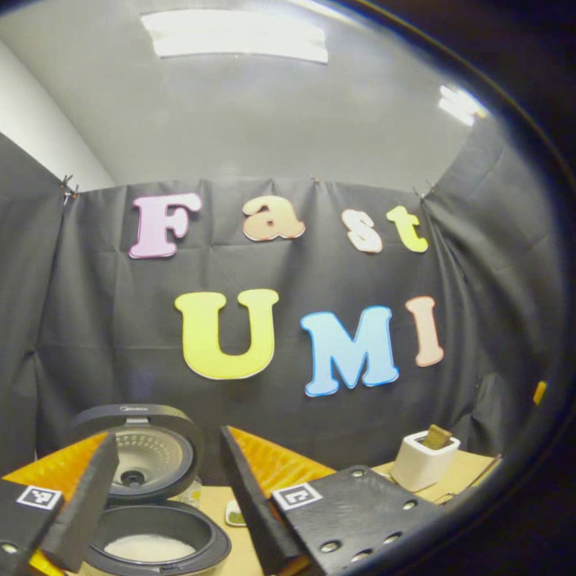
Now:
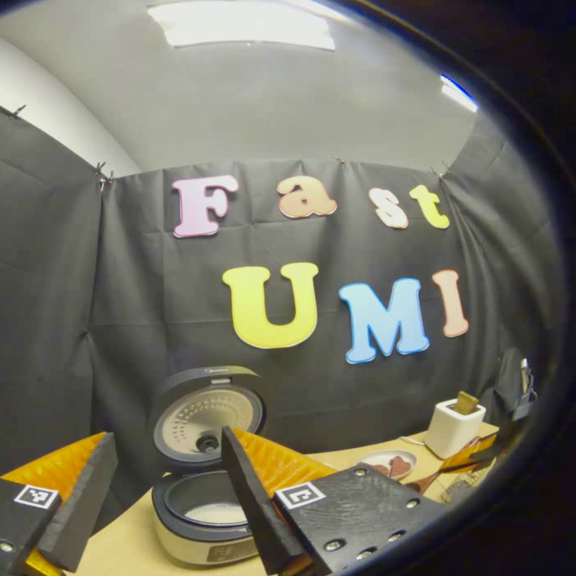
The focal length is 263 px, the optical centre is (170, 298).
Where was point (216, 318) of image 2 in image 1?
[165, 345]
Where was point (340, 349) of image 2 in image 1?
[298, 381]
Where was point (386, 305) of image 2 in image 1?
[352, 335]
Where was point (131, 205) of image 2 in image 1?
[90, 221]
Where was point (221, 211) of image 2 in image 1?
[180, 231]
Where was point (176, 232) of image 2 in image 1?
[131, 252]
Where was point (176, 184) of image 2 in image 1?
[137, 202]
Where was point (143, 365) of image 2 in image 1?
[86, 390]
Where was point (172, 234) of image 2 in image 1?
[127, 254]
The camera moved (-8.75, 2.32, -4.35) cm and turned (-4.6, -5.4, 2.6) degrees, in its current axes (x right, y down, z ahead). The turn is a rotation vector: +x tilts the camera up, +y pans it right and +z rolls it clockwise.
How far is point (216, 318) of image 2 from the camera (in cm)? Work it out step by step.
Same point in image 1: (165, 345)
Lens distortion: too large to triangulate
Depth ≈ 84.0 cm
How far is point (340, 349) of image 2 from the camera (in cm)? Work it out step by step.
Same point in image 1: (298, 381)
Lens distortion: too large to triangulate
Depth ≈ 70.4 cm
